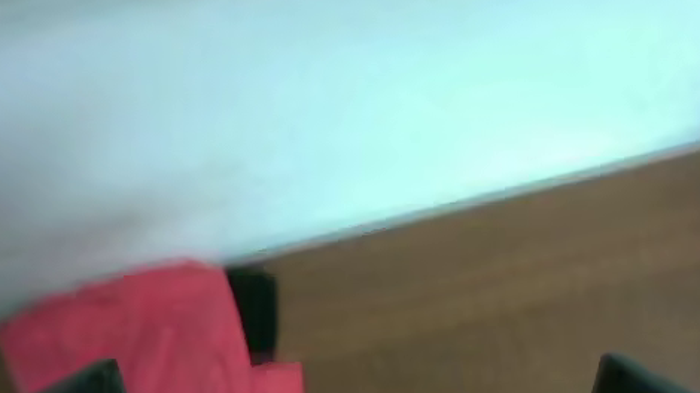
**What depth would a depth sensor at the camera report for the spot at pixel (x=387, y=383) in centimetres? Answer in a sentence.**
Measured from the camera, the spot at pixel (x=387, y=383) is 50.7 centimetres away.

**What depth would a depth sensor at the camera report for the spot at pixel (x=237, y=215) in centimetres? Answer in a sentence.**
Measured from the camera, the spot at pixel (x=237, y=215) is 54.8 centimetres away.

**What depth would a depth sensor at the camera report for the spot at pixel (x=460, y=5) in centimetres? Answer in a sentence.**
Measured from the camera, the spot at pixel (x=460, y=5) is 38.4 centimetres away.

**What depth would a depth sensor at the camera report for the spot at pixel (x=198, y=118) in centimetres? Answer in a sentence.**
Measured from the camera, the spot at pixel (x=198, y=118) is 42.7 centimetres away.

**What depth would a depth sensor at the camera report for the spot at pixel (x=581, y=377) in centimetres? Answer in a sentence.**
Measured from the camera, the spot at pixel (x=581, y=377) is 47.8 centimetres away.

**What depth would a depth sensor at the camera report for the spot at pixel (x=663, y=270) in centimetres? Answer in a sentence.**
Measured from the camera, the spot at pixel (x=663, y=270) is 52.9 centimetres away.

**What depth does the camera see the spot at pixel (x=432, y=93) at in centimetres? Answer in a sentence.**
Looking through the camera, the spot at pixel (x=432, y=93) is about 45.4 centimetres away.

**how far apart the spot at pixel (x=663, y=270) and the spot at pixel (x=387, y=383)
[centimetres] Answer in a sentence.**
The spot at pixel (x=387, y=383) lies at a distance from the spot at pixel (x=663, y=270) of about 33.4 centimetres.

